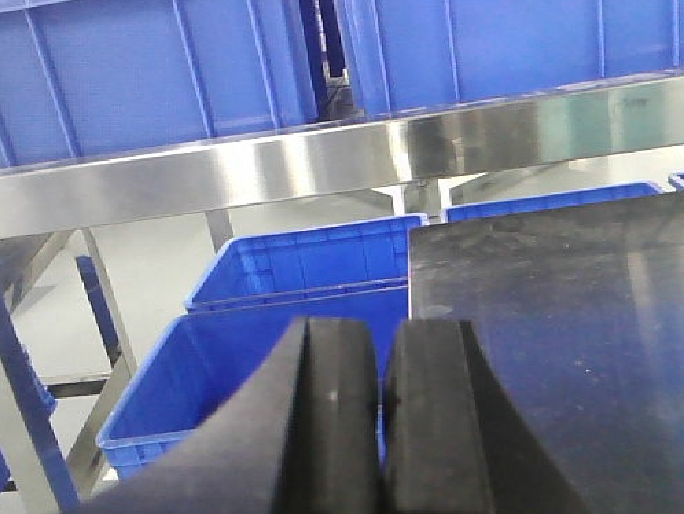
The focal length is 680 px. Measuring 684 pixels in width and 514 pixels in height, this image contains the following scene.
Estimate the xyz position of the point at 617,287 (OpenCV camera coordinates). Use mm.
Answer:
(187, 21, 459)

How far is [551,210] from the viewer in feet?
1.96

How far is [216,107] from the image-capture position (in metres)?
0.64

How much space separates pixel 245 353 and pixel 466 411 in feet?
3.56

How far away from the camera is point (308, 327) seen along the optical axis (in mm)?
115

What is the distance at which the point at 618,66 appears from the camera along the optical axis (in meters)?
0.61

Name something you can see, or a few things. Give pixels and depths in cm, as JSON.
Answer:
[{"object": "dark table", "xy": [595, 327], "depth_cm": 42.0}]

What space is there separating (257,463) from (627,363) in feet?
1.16

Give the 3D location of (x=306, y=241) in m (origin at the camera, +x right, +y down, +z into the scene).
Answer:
(-0.077, -0.035, 1.493)

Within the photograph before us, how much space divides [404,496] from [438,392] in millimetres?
20

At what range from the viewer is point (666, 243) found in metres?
0.51

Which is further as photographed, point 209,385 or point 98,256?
point 98,256

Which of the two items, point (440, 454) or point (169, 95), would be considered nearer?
point (440, 454)

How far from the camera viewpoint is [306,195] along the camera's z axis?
617 mm

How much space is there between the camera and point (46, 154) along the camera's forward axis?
2.191ft

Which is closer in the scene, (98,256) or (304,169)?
(304,169)

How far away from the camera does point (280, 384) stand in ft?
0.32

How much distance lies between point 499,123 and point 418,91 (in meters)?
0.10
